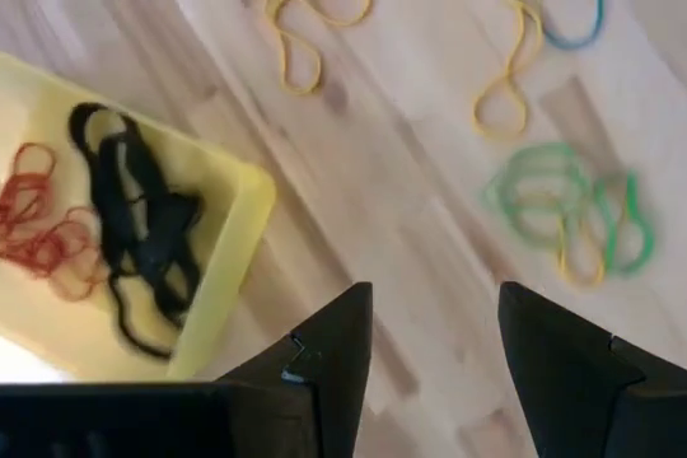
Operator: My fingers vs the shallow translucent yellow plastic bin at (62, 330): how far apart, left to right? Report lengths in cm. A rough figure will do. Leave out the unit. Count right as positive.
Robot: -31
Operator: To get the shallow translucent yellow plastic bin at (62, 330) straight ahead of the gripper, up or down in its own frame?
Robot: down
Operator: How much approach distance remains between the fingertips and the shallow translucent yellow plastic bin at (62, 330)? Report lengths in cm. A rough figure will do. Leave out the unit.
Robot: 21
